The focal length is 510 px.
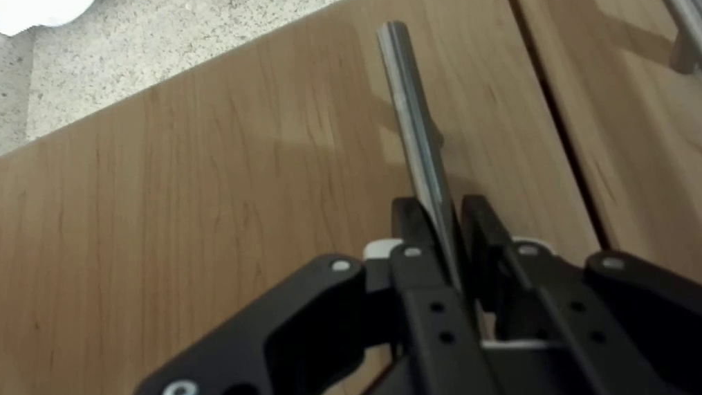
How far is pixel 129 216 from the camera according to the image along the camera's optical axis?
0.859ft

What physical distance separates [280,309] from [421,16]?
16.4 cm

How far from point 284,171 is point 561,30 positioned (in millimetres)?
129

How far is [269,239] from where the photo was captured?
0.735 feet

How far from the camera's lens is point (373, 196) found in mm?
209

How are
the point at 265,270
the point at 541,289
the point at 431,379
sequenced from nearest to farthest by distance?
1. the point at 431,379
2. the point at 541,289
3. the point at 265,270

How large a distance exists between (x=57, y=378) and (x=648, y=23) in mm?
304

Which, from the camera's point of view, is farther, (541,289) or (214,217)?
(214,217)

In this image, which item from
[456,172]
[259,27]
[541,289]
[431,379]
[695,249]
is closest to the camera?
[431,379]

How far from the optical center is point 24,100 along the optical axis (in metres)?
0.82

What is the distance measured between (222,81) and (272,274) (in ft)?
0.35

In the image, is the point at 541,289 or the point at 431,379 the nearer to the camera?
the point at 431,379

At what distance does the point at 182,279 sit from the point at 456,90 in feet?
0.49

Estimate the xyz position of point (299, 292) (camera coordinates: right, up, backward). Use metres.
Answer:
(-0.011, -0.021, -0.110)

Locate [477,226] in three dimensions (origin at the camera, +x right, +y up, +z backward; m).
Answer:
(0.038, -0.009, -0.153)

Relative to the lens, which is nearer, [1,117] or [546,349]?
[546,349]

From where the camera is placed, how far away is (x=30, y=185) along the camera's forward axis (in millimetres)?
300

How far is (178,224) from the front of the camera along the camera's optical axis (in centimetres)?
24.8

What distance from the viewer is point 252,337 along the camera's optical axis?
9.6 centimetres

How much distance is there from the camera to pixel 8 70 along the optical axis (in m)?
0.81

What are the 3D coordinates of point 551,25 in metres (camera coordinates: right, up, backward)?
(0.080, 0.068, -0.199)

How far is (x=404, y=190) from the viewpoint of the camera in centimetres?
20.4

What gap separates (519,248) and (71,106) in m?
0.81
